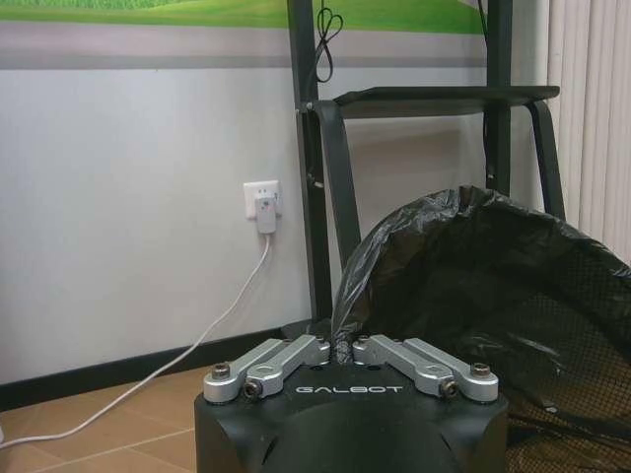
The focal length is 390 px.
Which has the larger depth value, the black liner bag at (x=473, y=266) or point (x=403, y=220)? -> black liner bag at (x=473, y=266)
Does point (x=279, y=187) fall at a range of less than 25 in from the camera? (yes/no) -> no
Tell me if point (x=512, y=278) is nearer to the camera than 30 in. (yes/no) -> yes
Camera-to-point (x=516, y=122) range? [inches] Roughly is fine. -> 41
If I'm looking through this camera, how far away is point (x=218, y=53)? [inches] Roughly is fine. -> 33
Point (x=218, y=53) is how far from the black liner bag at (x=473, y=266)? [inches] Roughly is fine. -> 31
